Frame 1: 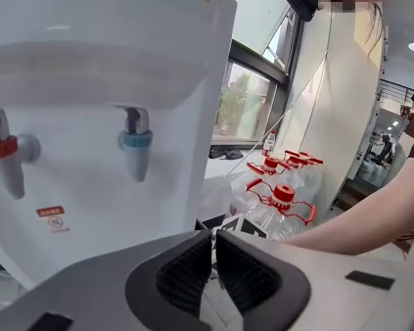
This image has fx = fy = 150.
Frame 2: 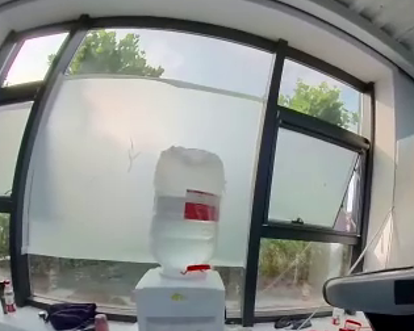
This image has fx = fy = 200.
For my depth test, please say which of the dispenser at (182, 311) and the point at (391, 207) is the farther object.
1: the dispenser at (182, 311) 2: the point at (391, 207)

2

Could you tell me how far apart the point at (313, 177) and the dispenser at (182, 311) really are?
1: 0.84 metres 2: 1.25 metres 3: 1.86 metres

2

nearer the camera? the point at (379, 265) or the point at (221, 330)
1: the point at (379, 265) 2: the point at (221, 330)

2

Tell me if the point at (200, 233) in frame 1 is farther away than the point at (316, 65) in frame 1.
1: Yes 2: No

2

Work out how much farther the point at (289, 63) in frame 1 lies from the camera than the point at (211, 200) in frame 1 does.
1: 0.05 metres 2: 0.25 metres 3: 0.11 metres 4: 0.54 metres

2

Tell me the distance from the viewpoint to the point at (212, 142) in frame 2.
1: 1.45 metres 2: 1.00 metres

1

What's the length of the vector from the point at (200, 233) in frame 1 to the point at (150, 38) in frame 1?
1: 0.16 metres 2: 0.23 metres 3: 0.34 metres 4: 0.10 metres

1

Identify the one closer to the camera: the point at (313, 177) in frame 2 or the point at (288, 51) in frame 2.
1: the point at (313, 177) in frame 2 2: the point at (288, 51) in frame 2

1

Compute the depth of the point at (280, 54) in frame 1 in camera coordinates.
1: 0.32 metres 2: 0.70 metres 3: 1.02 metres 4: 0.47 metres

3

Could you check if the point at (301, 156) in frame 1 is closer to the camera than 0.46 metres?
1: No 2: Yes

1

